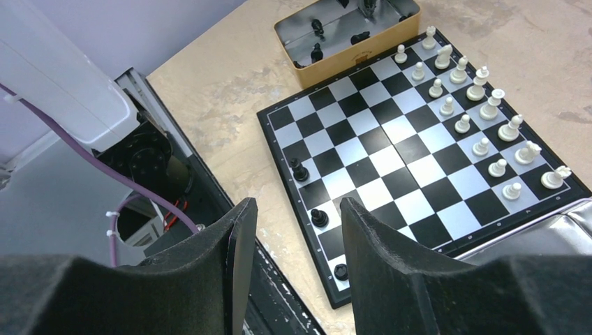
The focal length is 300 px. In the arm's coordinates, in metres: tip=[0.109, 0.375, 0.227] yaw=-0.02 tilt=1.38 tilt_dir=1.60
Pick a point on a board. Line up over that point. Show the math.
Board: at (385, 155)
Where the gripper would land: (348, 270)
Gap right in the image ≈ 0.054 m
Gap up in the image ≈ 0.130 m
Image right, in the arm's axes = (cos(yaw), sin(yaw)) = (cos(-0.02), sin(-0.02)) = (1.000, -0.020)
Image up, in the arm's axes = (-sin(yaw), cos(yaw)) = (0.020, 1.000)
Move = gap right × image right + gap up × image up = 0.054 × (1.000, -0.020) + 0.130 × (0.020, 1.000) = (0.057, 0.129) m
Goal = tip + move = (0.109, 0.375) + (0.057, 0.129) = (0.166, 0.504) m
Length of the move = √(0.057² + 0.129²) = 0.141 m
Already lined up (within 0.02 m)? 0.141 ≥ 0.02, so no
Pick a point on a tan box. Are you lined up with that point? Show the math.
Tan box: at (401, 31)
Where the gripper would land: (348, 270)
Gap right in the image ≈ 0.098 m
Gap up in the image ≈ 0.306 m
Image right, in the arm's axes = (cos(yaw), sin(yaw)) = (cos(-0.02), sin(-0.02)) = (1.000, -0.020)
Image up, in the arm's axes = (-sin(yaw), cos(yaw)) = (0.020, 1.000)
Move = gap right × image right + gap up × image up = 0.098 × (1.000, -0.020) + 0.306 × (0.020, 1.000) = (0.104, 0.304) m
Goal = tip + move = (0.109, 0.375) + (0.104, 0.304) = (0.213, 0.679) m
Length of the move = √(0.104² + 0.304²) = 0.321 m
Lined up (within 0.02 m)? 0.321 ≥ 0.02, so no
